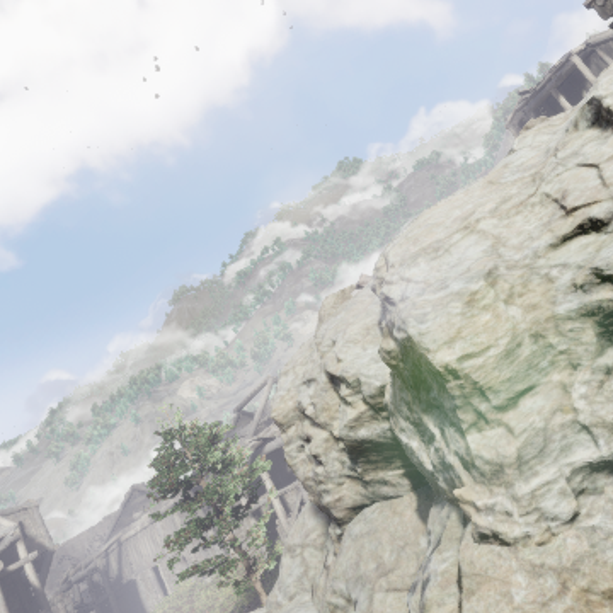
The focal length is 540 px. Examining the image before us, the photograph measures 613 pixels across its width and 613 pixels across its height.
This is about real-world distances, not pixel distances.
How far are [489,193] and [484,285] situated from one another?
5.85ft

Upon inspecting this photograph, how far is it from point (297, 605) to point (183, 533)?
711 cm

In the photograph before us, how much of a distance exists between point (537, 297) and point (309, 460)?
8.27 m

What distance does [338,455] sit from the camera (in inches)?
449

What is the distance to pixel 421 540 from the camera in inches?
359

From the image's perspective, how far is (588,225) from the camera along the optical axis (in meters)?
5.09

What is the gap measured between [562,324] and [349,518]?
7736 mm

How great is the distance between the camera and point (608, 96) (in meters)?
5.34

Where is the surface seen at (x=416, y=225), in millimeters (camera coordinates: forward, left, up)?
(7098, -1489, 1115)

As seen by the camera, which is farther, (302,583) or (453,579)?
(302,583)

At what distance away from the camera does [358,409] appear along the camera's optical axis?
32.7ft

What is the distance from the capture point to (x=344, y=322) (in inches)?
452

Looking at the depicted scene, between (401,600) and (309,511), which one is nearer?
(401,600)

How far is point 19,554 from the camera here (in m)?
31.2

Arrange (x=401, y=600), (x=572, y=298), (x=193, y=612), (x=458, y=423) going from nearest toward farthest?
(x=572, y=298)
(x=458, y=423)
(x=401, y=600)
(x=193, y=612)

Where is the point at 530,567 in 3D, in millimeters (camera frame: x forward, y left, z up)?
(4674, -1862, -2100)

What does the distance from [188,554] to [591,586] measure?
38.9 m

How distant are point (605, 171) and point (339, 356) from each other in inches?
247

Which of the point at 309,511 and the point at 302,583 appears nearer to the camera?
the point at 302,583

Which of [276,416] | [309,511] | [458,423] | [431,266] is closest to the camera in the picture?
[458,423]

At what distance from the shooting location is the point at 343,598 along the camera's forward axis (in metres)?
10.3

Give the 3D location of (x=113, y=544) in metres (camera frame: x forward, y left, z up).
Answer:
(43.59, 13.85, -16.87)

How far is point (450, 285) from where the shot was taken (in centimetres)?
560
